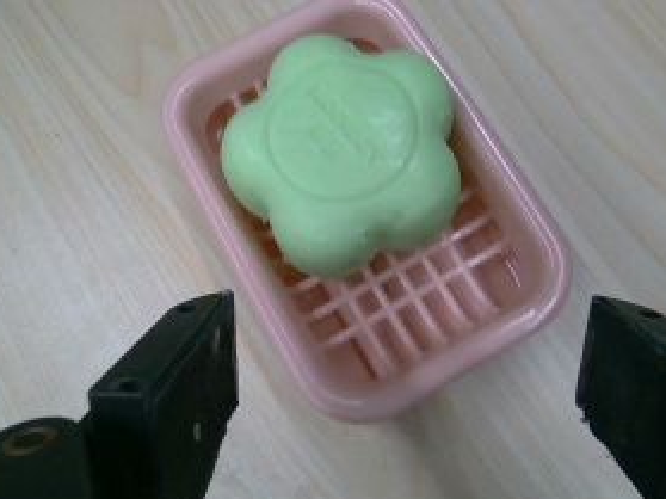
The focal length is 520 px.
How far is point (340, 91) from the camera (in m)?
0.133
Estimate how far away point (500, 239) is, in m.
0.161
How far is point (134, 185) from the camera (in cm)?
18.6
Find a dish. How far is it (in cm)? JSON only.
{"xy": [521, 228], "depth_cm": 15.5}
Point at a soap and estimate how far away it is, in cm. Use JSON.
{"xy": [337, 149], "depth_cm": 13.0}
